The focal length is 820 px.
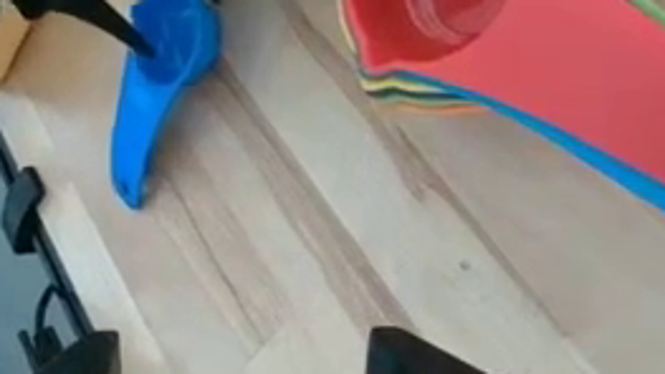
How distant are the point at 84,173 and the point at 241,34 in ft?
0.49

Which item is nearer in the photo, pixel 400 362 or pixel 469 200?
pixel 400 362

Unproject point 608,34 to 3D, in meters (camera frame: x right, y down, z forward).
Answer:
(0.067, -0.038, 0.227)

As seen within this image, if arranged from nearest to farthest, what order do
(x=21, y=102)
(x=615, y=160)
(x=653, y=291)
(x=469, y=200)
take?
(x=615, y=160)
(x=653, y=291)
(x=469, y=200)
(x=21, y=102)

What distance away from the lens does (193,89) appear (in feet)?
1.37

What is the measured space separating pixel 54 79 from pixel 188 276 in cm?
17.2

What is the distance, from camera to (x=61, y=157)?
0.50m

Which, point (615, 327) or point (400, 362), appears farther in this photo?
point (615, 327)

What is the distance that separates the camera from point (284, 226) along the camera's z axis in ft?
1.25

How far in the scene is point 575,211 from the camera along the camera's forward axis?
298 millimetres

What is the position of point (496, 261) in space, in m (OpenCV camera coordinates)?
(0.057, 0.027, 0.315)

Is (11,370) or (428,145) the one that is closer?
(428,145)

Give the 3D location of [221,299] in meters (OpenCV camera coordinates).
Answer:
(-0.056, 0.056, 0.404)

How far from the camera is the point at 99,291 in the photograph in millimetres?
471

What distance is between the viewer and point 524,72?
0.24 metres

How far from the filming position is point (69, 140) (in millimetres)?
490

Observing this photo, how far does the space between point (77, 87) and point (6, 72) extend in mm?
83

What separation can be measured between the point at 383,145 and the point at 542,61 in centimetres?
11.9

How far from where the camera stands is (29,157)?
52.1 cm

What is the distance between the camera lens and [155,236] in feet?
1.44

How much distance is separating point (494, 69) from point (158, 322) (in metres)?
0.26

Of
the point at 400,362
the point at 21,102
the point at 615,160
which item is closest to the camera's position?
the point at 400,362

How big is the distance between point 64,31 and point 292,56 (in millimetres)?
193
